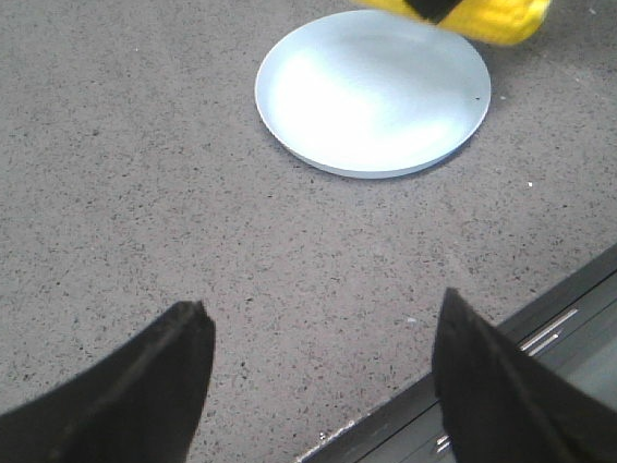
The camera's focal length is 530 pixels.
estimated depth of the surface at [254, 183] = 15 inches.
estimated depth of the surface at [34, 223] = 15 inches.
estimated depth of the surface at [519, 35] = 12 inches.
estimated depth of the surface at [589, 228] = 14 inches.
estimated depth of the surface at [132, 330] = 13 inches.
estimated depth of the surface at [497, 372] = 4 inches.
